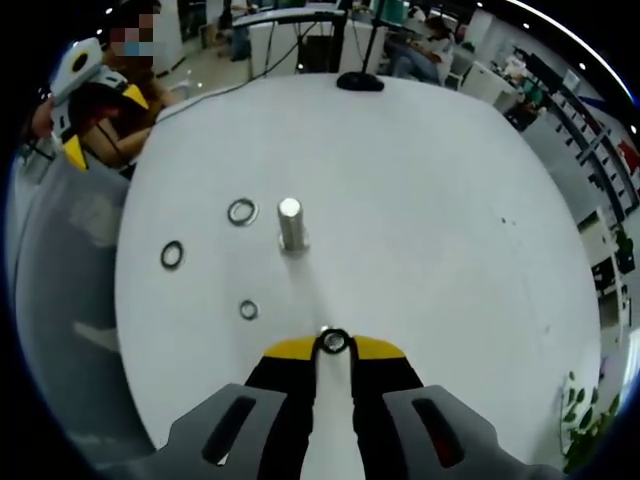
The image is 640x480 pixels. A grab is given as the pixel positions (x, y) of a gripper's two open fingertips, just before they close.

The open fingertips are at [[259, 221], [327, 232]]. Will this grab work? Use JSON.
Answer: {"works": true}

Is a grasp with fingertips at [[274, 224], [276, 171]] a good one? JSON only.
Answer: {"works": false, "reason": "finger_hits_object"}

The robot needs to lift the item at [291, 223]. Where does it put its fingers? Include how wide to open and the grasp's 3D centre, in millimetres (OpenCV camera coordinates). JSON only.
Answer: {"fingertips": [[265, 227], [320, 227]], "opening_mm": 48, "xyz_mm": [-30, -15, 182]}

